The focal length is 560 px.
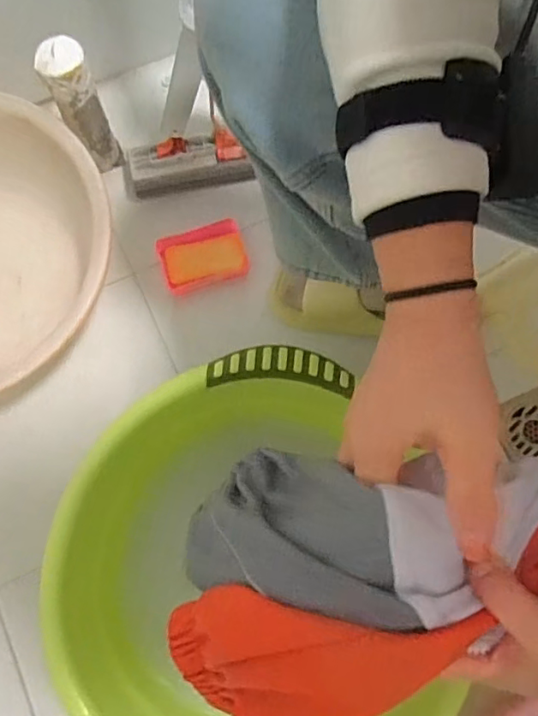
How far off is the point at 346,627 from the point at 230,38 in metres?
0.334

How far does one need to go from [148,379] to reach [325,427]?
25.2 cm

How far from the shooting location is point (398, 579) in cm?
28.1

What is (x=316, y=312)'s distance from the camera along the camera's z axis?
72.4cm

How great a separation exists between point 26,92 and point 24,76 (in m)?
0.021

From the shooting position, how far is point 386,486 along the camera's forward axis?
0.929 ft

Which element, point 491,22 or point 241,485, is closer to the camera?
point 491,22

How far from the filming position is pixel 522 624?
28.0cm

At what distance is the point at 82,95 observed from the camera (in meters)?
0.656

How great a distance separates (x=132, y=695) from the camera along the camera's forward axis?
541 mm

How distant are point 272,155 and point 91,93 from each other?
1.307ft

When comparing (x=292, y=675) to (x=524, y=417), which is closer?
(x=292, y=675)

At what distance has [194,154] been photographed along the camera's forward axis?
76.0 cm

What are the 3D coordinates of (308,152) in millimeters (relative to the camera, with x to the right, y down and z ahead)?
(26, -136, 372)

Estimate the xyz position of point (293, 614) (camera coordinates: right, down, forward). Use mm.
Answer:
(13, 139, 307)

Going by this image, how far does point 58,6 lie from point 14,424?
53.1 cm

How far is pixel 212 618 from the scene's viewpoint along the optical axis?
0.343 m

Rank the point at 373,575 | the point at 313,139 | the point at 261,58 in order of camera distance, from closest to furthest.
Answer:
the point at 373,575 → the point at 261,58 → the point at 313,139

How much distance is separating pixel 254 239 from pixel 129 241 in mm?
177

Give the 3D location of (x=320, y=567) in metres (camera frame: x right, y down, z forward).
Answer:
(0.027, 0.110, 0.298)

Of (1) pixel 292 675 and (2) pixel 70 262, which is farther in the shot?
(2) pixel 70 262

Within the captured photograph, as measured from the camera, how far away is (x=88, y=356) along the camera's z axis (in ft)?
2.409

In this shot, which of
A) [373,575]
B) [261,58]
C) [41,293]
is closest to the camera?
[373,575]
